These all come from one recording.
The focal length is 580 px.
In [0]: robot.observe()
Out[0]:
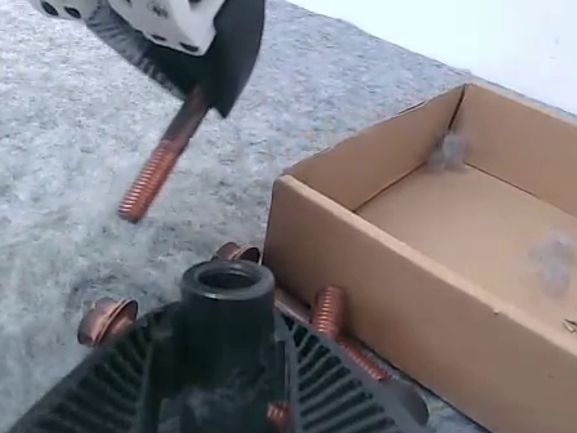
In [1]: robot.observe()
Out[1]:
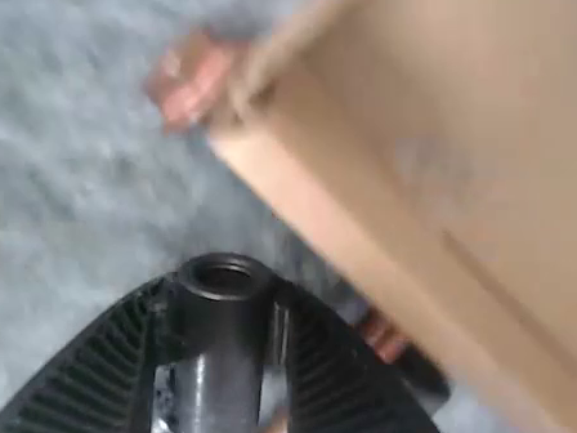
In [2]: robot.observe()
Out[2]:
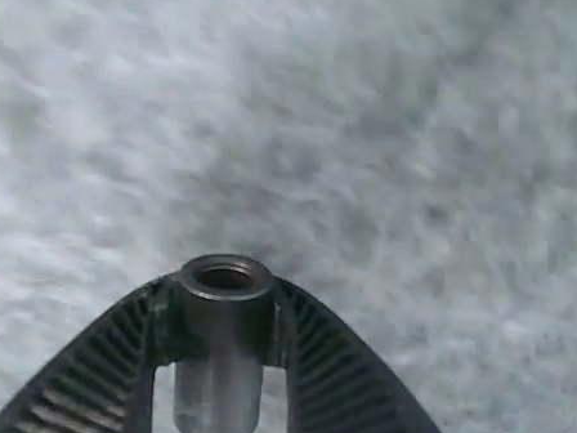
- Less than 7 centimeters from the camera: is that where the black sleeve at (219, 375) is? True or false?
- False.
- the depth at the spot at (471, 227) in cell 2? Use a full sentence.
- From the look of it, the spot at (471, 227) in cell 2 is 12.8 centimeters from the camera.
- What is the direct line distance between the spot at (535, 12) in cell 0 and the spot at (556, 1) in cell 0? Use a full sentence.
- From the spot at (535, 12) in cell 0 to the spot at (556, 1) in cell 0 it is 1.4 centimeters.
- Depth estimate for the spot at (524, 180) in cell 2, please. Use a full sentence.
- Measured from the camera, the spot at (524, 180) in cell 2 is 12.5 centimeters away.
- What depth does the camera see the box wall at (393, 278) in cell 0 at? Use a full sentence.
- The box wall at (393, 278) in cell 0 has a depth from the camera of 17.2 centimeters.
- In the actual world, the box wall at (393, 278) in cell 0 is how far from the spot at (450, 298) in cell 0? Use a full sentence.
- The real-world distance between the box wall at (393, 278) in cell 0 and the spot at (450, 298) in cell 0 is approximately 1.7 centimeters.
